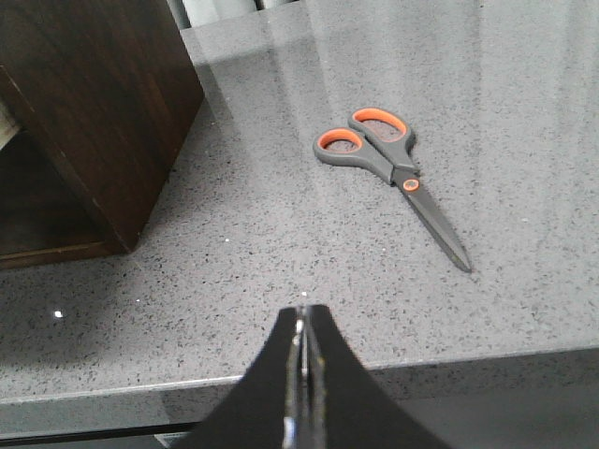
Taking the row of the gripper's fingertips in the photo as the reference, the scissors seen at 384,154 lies above it.
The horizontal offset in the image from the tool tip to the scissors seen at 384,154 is 7 centimeters right.
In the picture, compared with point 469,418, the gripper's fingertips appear higher.
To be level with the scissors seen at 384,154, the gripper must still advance 26 centimeters.
